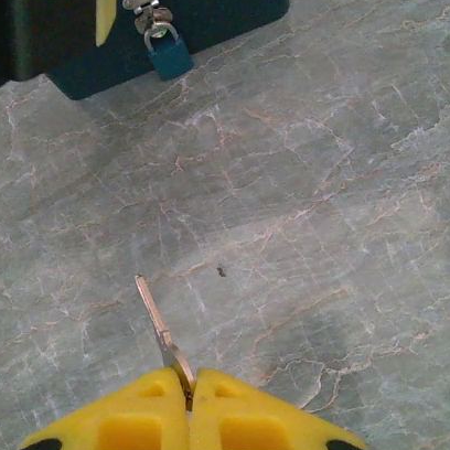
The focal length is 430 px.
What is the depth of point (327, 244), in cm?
24.3
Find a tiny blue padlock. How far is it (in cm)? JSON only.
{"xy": [170, 56], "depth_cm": 27.7}
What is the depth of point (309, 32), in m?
0.277
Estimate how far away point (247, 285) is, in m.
0.249
